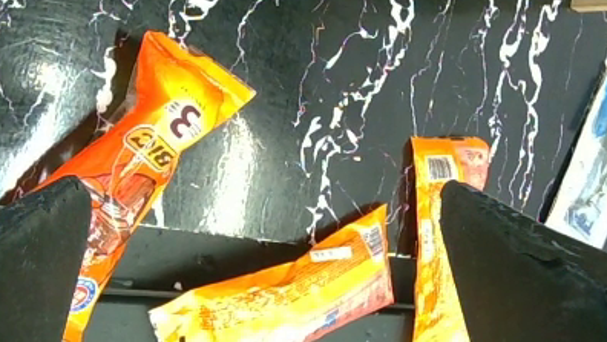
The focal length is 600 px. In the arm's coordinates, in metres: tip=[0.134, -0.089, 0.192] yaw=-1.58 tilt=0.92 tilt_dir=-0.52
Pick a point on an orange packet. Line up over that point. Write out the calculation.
Orange packet: at (229, 330)
Where the gripper would land: (73, 121)
Gap right in the image ≈ 0.082 m
Gap up in the image ≈ -0.125 m
Image right, in the arm's axes = (cos(yaw), sin(yaw)) = (cos(-1.58), sin(-1.58)) = (-0.009, -1.000)
Image up, in the arm's axes = (-sin(yaw), cos(yaw)) = (1.000, -0.009)
Move = gap right · image right + gap up · image up = 0.082 · (-0.009, -1.000) + (-0.125) · (1.000, -0.009) = (-0.126, -0.081) m
Goal = tip + move = (0.134, -0.089) + (-0.126, -0.081) = (0.008, -0.170) m
Distance to move = √((-0.126)² + (-0.081)²) = 0.150 m
Lined up already (within 0.02 m)? 0.150 ≥ 0.02, so no
